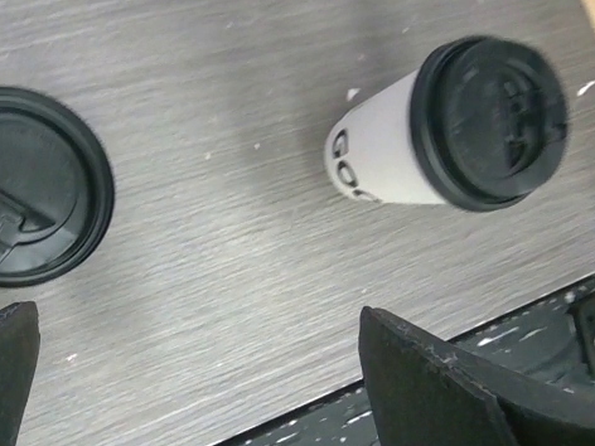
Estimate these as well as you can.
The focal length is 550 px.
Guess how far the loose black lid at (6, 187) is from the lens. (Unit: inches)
9.4 inches

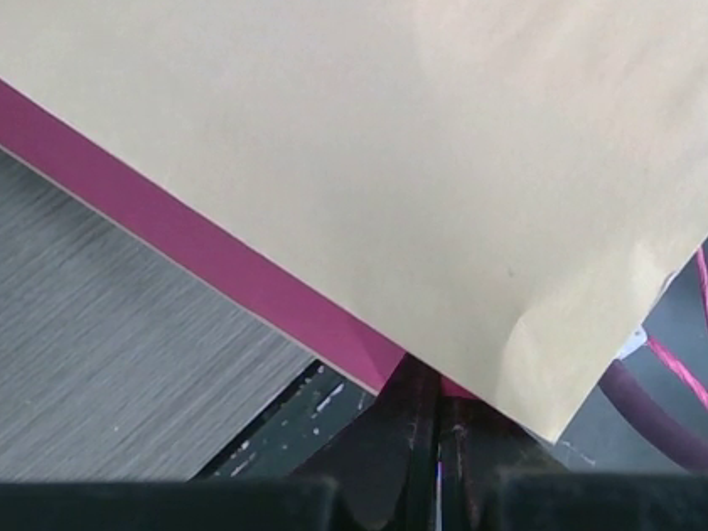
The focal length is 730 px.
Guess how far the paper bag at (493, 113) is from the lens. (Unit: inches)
3.6 inches

